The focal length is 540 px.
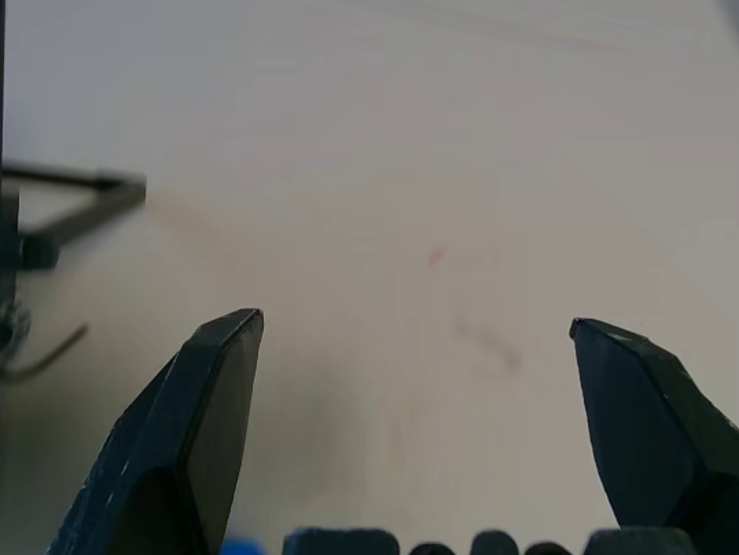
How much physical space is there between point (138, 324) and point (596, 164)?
25.3 centimetres

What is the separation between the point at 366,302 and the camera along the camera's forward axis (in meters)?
0.24

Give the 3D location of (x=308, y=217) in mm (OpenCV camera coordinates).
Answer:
(-29, -28, 257)

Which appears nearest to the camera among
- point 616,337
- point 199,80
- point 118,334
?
point 616,337

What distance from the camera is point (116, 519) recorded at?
0.205ft

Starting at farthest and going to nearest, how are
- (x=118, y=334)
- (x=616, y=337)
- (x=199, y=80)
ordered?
(x=199, y=80) > (x=118, y=334) > (x=616, y=337)

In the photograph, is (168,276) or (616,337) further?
(168,276)

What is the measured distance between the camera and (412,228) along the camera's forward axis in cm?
26.2

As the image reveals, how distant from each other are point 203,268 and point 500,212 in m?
0.15

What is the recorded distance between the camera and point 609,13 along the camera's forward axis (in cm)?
39.9

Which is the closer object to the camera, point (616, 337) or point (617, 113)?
point (616, 337)

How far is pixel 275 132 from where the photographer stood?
0.934ft

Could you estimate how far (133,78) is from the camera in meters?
0.29

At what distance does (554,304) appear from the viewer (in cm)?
24.9

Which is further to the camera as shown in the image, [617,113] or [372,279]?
[617,113]

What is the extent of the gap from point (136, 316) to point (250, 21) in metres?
0.21

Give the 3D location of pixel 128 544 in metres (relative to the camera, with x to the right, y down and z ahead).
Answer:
(-0.029, 0.032, 0.065)

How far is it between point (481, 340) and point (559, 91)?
0.628 ft

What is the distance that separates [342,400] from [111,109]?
195 mm

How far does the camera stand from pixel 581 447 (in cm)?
21.1

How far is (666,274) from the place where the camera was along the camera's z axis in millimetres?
268

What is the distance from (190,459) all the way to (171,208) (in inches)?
7.71

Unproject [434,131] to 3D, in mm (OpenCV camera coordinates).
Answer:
(36, -81, 302)
